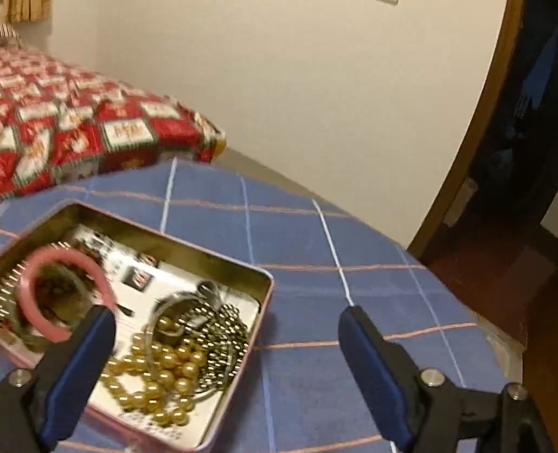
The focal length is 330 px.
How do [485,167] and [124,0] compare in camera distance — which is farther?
[485,167]

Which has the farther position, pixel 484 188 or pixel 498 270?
pixel 484 188

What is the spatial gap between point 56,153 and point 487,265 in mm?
2150

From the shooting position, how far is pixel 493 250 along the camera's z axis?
1955mm

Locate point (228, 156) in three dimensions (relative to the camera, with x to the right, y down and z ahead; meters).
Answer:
(-0.263, -0.373, 1.721)

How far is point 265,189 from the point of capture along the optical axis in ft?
1.415

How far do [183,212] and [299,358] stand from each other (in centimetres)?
20.1

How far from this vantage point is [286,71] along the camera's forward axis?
134.3 cm

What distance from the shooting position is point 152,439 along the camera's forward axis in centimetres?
13.3

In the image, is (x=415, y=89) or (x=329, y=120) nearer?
(x=415, y=89)

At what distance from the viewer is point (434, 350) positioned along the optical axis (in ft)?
0.915

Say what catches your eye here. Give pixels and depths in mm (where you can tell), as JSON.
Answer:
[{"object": "tin", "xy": [265, 285], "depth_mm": 257}, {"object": "pink bangle", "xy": [60, 291]}, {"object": "gold bead necklace", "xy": [157, 372]}, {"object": "blue checked tablecloth", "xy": [342, 243], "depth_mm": 381}]

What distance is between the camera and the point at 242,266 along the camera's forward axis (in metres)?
0.254

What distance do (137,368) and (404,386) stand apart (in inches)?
7.14

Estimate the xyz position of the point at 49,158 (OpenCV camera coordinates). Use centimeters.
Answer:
(-32.0, -9.7, 37.9)

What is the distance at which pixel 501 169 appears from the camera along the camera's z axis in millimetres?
2350

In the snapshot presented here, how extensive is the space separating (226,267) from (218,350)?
0.225ft

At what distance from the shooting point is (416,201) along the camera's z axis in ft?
4.209
